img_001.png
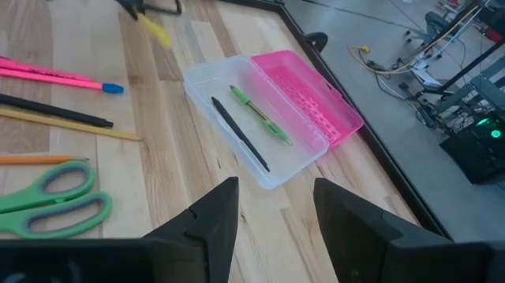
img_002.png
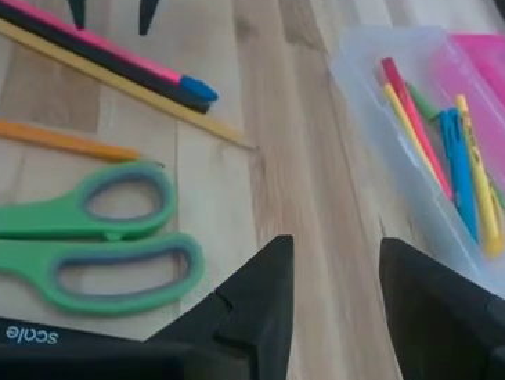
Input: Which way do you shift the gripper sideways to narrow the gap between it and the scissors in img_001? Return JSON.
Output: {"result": "left"}
